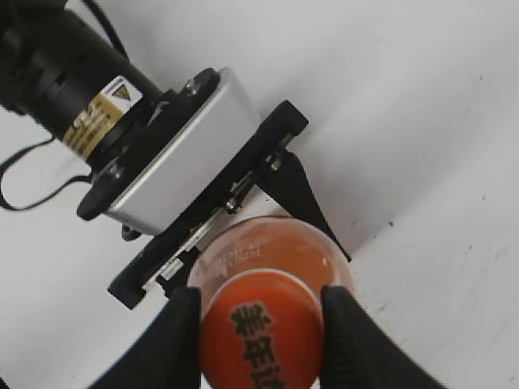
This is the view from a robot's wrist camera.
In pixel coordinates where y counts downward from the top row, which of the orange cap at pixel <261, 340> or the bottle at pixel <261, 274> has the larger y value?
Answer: the orange cap
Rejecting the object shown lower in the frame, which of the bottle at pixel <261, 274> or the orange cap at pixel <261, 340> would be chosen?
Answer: the bottle
